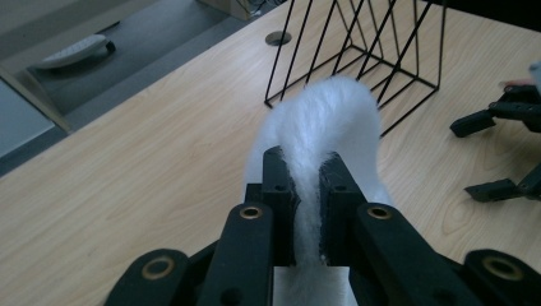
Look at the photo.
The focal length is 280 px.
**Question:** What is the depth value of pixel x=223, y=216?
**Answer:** 31.6 cm

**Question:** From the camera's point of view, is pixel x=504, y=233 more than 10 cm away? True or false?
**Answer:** true

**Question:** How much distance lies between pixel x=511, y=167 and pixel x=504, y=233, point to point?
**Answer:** 8.3 cm

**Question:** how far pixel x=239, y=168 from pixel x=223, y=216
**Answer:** 6.4 cm

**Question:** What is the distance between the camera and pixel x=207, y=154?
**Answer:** 37.1 cm

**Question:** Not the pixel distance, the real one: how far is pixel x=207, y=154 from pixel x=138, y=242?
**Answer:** 13.3 cm

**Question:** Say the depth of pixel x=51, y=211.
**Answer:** 34.9 cm

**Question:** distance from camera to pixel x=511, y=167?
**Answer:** 30.5 cm

